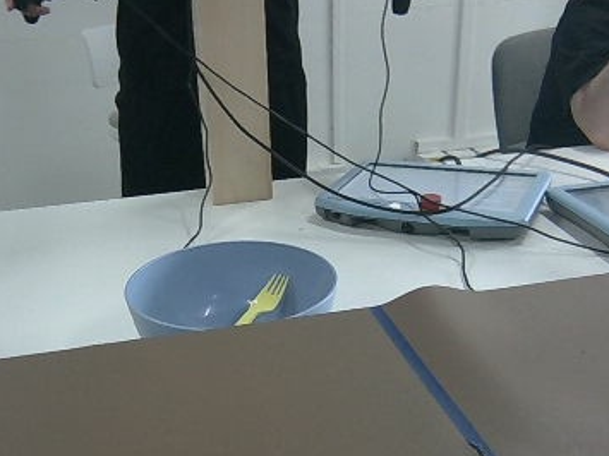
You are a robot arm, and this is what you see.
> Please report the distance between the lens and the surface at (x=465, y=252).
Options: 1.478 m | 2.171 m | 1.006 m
1.006 m
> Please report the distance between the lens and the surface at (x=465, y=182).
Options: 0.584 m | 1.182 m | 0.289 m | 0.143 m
1.182 m
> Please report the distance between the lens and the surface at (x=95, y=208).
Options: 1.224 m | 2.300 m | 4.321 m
1.224 m
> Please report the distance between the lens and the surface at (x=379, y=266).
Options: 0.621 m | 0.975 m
0.975 m
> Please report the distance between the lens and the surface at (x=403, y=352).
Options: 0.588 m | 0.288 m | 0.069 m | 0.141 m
0.588 m
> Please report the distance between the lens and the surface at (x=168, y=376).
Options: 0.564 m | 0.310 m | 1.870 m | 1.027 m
0.564 m
